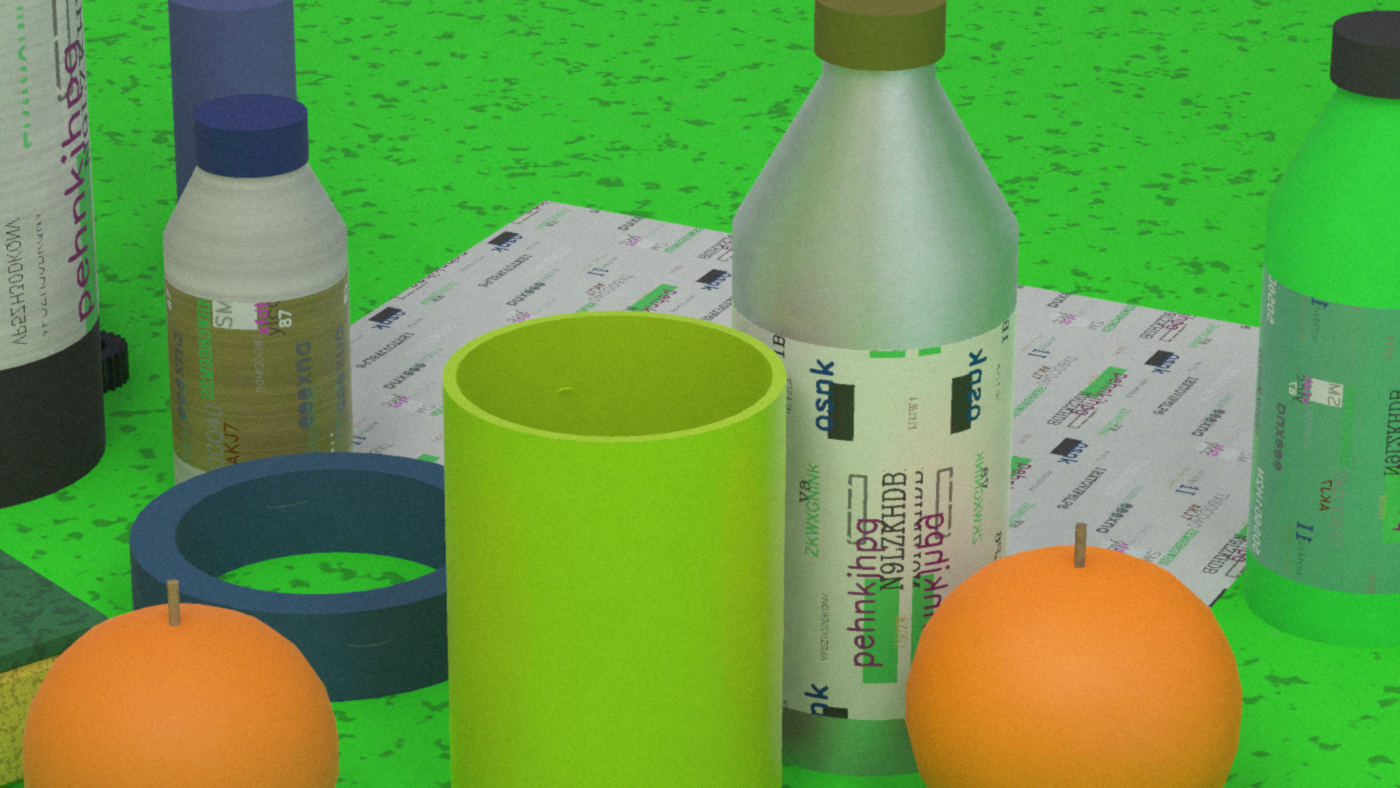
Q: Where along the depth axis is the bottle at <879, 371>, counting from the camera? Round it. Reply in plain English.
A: The bottle at <879, 371> sits about 95cm away.
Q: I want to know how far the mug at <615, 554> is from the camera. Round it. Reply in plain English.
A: Estimated at 90cm.
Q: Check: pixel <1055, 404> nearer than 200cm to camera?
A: Yes
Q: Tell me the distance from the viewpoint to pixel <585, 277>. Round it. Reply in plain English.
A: Pixel <585, 277> sits about 129cm away.
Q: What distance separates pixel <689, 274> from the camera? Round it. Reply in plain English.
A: 129cm or so.
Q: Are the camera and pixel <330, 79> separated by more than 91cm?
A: Yes
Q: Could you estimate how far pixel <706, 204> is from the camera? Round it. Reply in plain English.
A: I'd estimate 135cm.
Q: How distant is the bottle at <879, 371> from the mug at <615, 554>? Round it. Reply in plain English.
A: Roughly 8cm.
